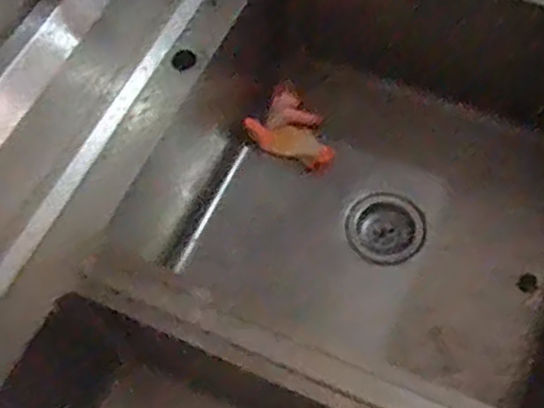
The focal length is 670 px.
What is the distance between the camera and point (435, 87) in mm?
930

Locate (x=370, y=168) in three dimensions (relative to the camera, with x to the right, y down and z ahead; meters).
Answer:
(0.143, -0.051, 0.966)

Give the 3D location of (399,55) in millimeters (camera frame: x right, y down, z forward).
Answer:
(179, -209, 943)

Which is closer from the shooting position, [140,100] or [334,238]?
[140,100]

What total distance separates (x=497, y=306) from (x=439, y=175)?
0.665ft

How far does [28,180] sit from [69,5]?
17.9cm

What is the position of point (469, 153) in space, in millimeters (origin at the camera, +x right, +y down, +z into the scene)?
(273, -69, 922)

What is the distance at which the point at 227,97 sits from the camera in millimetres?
946

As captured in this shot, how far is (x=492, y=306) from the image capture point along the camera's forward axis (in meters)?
0.865

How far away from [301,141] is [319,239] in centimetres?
14.6

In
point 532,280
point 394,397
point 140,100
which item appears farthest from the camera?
point 532,280

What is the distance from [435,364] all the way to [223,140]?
417 mm

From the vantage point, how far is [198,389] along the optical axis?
0.815 meters

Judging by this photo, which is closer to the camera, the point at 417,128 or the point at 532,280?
the point at 532,280

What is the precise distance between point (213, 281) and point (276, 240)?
106mm

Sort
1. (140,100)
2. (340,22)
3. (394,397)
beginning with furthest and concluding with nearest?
(340,22) → (140,100) → (394,397)

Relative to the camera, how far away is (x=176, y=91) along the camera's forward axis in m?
0.791

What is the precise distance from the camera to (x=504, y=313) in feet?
2.824

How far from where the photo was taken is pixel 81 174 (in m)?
0.732

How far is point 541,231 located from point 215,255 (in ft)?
1.420

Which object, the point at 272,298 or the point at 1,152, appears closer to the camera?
the point at 1,152

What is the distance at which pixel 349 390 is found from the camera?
58.9cm

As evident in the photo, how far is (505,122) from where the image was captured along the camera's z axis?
872mm
